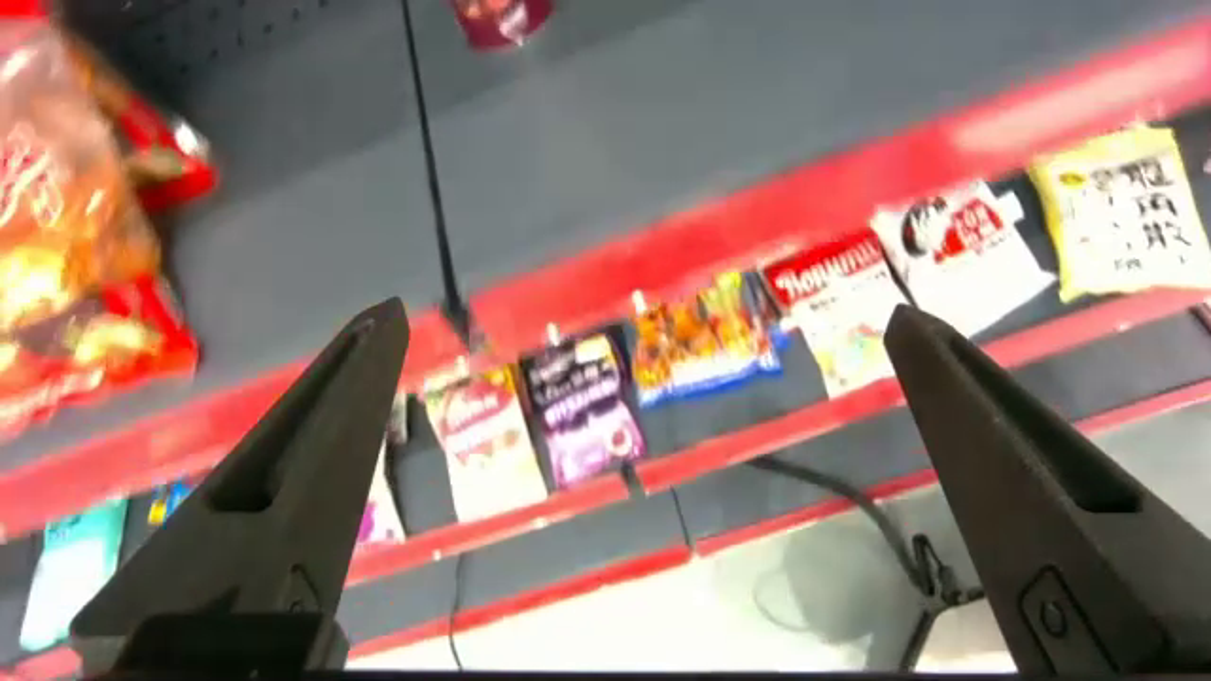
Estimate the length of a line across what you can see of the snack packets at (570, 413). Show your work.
Real size ≈ 9.8 cm
Opposite edges: (542, 422), (622, 397)
Apparent size = √((622 − 542)² + (422 − 397)²) = 84 px
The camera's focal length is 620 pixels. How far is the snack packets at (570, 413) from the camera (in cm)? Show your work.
Depth = focal length × real size ÷ apparent size = 620 × 9.8 ÷ 84 = 72.3 cm
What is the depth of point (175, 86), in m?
0.495
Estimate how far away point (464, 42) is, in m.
0.419
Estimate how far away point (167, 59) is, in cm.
47.9
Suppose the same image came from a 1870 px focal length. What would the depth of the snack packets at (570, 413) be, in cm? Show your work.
Depth = focal length × real size ÷ apparent size = 1870 × 9.8 ÷ 84 = 218.2 cm
